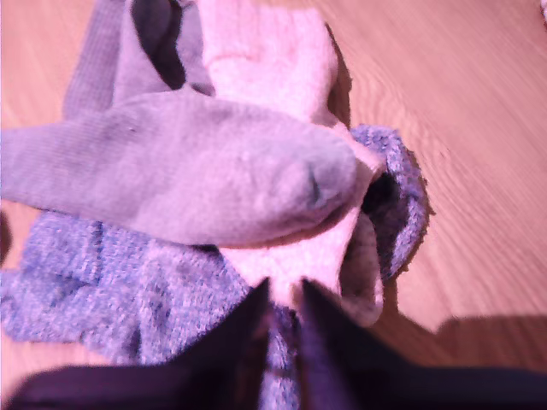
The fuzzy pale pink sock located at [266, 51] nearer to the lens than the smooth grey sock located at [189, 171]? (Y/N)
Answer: N
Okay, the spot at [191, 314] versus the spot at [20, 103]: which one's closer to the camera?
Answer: the spot at [191, 314]
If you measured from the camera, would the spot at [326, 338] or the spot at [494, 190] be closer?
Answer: the spot at [326, 338]
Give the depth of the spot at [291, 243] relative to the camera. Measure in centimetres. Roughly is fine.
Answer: around 15 cm
